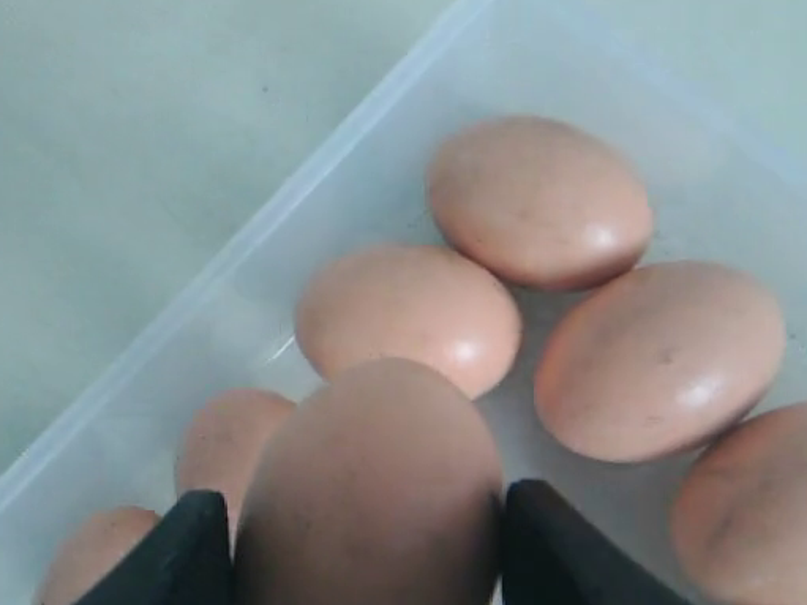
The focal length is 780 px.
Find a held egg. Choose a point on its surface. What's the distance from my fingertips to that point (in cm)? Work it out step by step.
Where the fingertips would meet: at (364, 546), depth ≈ 12.0 cm
Held egg: at (365, 586), depth ≈ 10.1 cm
Ahead = object depth - fingertip depth = 10.1 - 12.0 = -1.9 cm
Right of the fingertips ≈ 0.0 cm
Down from the fingertips ≈ 0.0 cm
Straight-line distance = sqrt(ahead^2 + right^2 + down^2) = sqrt((-1.9)^2 + 0.0^2 + 0.0^2) = 1.9 cm
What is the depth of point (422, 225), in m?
0.23
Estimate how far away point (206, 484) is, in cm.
18.3
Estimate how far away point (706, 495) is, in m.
0.16
